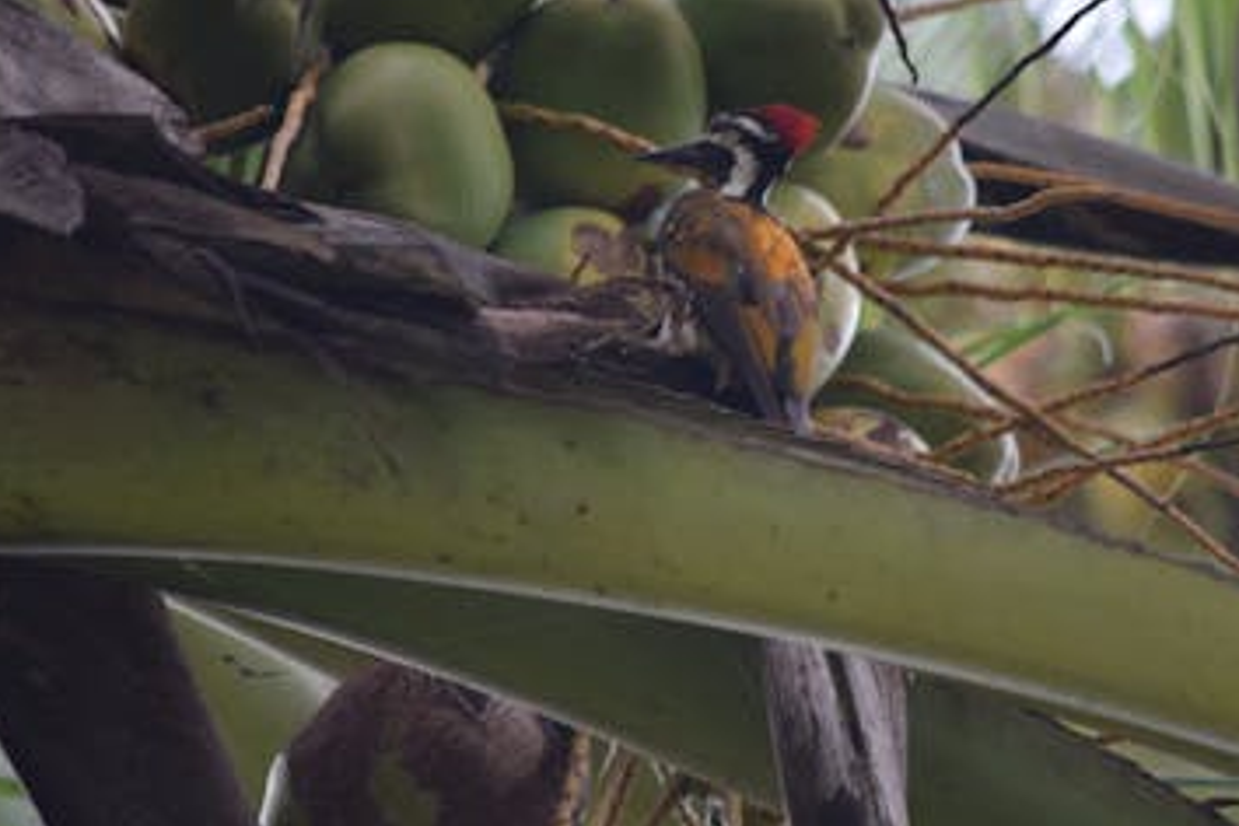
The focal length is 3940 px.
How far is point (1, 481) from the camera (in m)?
2.549
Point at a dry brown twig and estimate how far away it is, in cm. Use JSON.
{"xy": [1044, 421], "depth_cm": 301.9}
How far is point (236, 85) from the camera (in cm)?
310.1
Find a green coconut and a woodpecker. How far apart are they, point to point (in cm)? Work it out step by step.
Green coconut: at (607, 85), depth ≈ 309.5 cm
Woodpecker: at (747, 257), depth ≈ 325.7 cm
Offset in the image plane ≈ 17.5 cm
Depth offset = 325.7 - 309.5 = 16.2 cm
Distance = √(offset in the image plane² + depth offset²) = √(17.5² + 16.2²) = 23.8 cm
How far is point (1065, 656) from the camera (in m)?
2.669
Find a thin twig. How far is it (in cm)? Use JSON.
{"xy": [1118, 267], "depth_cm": 304.3}
